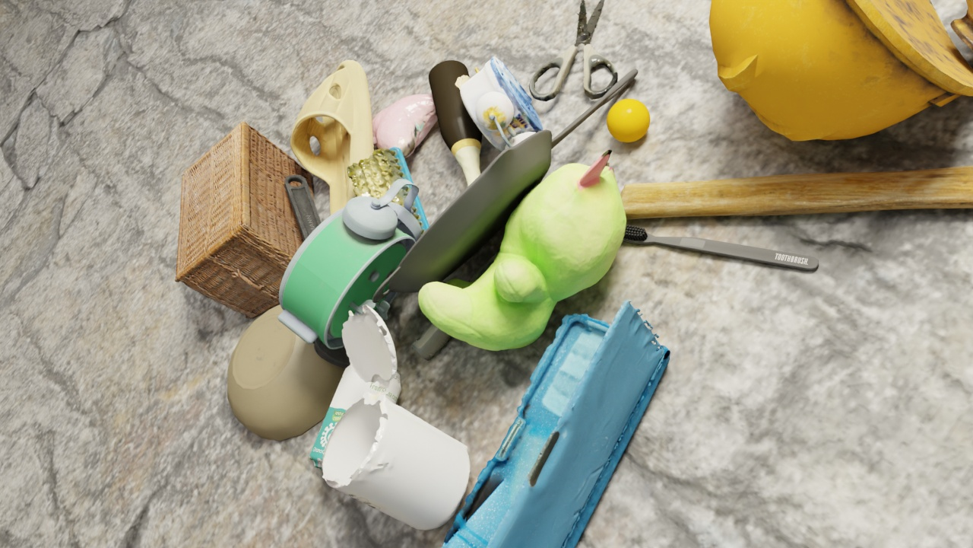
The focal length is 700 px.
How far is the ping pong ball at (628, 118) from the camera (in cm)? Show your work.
Opposite edges: (628, 98), (628, 143)
True size across the view ≈ 4.2 cm
Apparent size = 143 - 98 = 45 px
Distance = focal length × true size / apparent size = 700 × 4.2 / 45 = 65.3 cm
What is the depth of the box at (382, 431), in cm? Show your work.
Opposite edges: (342, 331), (457, 508)
True size across the view ≈ 16.5 cm
Apparent size = √((457 - 342)² + (508 - 331)²) = 211 px
Distance = focal length × true size / apparent size = 700 × 16.5 / 211 = 54.7 cm
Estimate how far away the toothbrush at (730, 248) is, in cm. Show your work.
Opposite edges: (625, 233), (818, 265)
True size across the view ≈ 15.9 cm
Apparent size = √((818 - 625)² + (265 - 233)²) = 196 px
Distance = focal length × true size / apparent size = 700 × 15.9 / 196 = 56.8 cm
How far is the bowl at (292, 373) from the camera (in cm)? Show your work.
Opposite edges: (240, 337), (323, 419)
True size across the view ≈ 11.9 cm
Apparent size = √((323 - 240)² + (419 - 337)²) = 117 px
Distance = focal length × true size / apparent size = 700 × 11.9 / 117 = 71.2 cm
